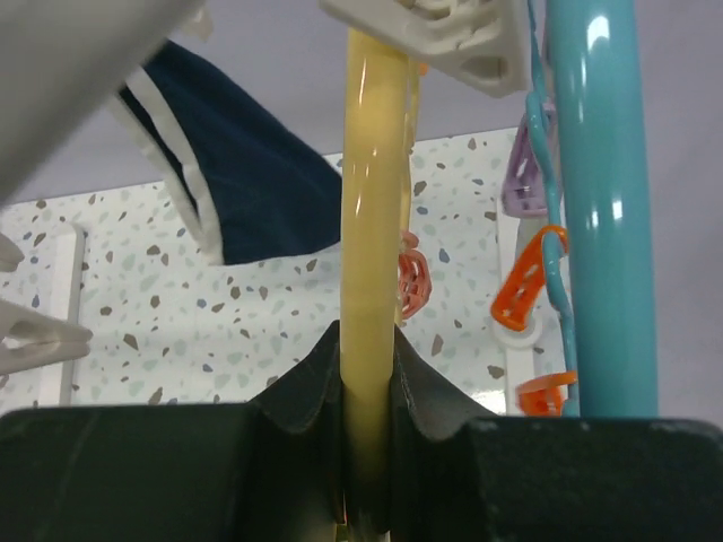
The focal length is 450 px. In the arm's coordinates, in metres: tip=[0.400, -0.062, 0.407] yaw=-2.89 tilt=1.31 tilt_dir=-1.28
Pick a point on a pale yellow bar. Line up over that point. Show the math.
Pale yellow bar: at (368, 226)
Going straight down, the gripper lands at: (426, 437)
Gap right in the image: about 0.012 m (measured parallel to the ground, though from here the point appears left of the landing spot)
Gap up in the image: about 0.002 m
Image right, in the arm's axes = (cos(yaw), sin(yaw)) = (cos(-2.89), sin(-2.89)) = (-0.969, -0.249)
Image up, in the arm's axes = (-sin(yaw), cos(yaw)) = (0.249, -0.969)
Move = gap right * image right + gap up * image up = 0.012 * (-0.969, -0.249) + 0.002 * (0.249, -0.969) = (-0.011, -0.005) m
New position = tip + move = (0.400, -0.062) + (-0.011, -0.005) = (0.389, -0.067) m
Distance to move = sqrt((-0.011)^2 + (-0.005)^2) = 0.012 m
Lined up to begin with (within 0.02 m)? 0.012 < 0.02, so yes
